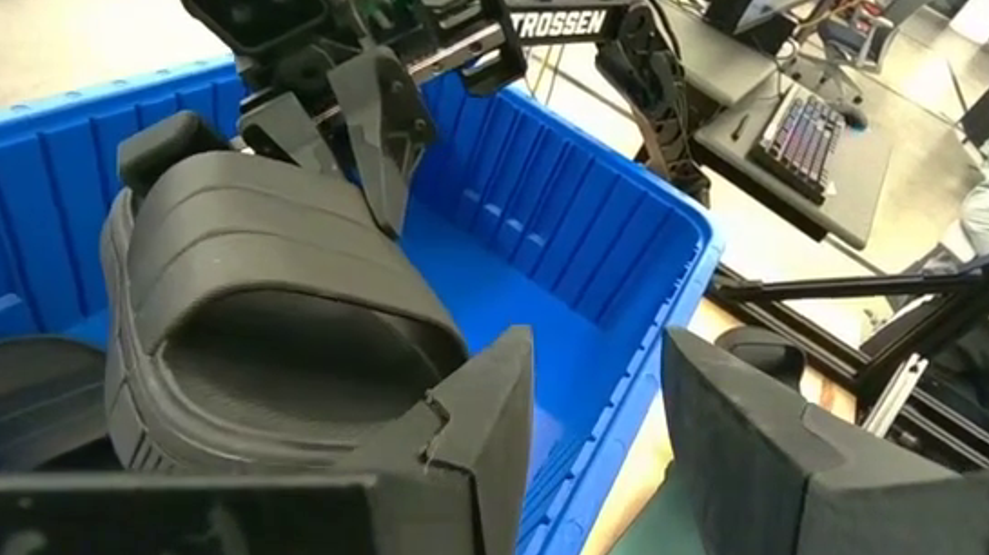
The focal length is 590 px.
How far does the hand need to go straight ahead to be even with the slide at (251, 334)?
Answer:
3.8 cm.
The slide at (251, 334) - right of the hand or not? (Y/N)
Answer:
N.
